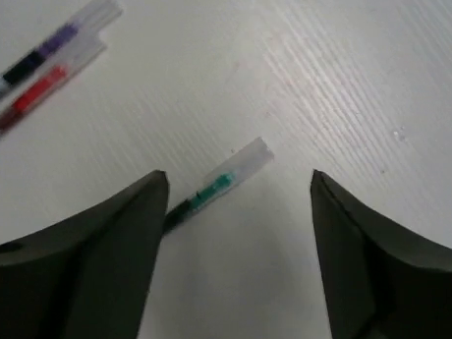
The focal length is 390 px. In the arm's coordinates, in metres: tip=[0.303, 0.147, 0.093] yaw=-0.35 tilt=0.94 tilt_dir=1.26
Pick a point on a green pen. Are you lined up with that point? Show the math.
Green pen: at (210, 189)
Where the gripper would land if lowered straight down: (250, 172)
Error right in the image ≈ -0.023 m
Error up in the image ≈ -0.010 m
Image right, in the arm's axes = (cos(yaw), sin(yaw)) = (cos(-0.35), sin(-0.35)) = (0.939, -0.343)
Image up, in the arm's axes = (-sin(yaw), cos(yaw)) = (0.343, 0.939)
Move = error right × image right + error up × image up = -0.023 × (0.939, -0.343) + (-0.010) × (0.343, 0.939) = (-0.025, -0.002) m
Goal = tip + move = (0.303, 0.147) + (-0.025, -0.002) = (0.278, 0.145) m
Distance to move = √((-0.025)² + (-0.002)²) = 0.025 m
Lined up (within 0.02 m)? 0.025 ≥ 0.02, so no
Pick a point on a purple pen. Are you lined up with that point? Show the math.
Purple pen: at (41, 56)
Where the gripper would land if lowered straight down: (250, 172)
Error right in the image ≈ -0.127 m
Error up in the image ≈ 0.069 m
Image right, in the arm's axes = (cos(yaw), sin(yaw)) = (cos(-0.35), sin(-0.35)) = (0.939, -0.343)
Image up, in the arm's axes = (-sin(yaw), cos(yaw)) = (0.343, 0.939)
Move = error right × image right + error up × image up = -0.127 × (0.939, -0.343) + 0.069 × (0.343, 0.939) = (-0.096, 0.108) m
Goal = tip + move = (0.303, 0.147) + (-0.096, 0.108) = (0.207, 0.255) m
Distance to move = √((-0.096)² + 0.108²) = 0.144 m
Lined up (within 0.02 m)? 0.144 ≥ 0.02, so no
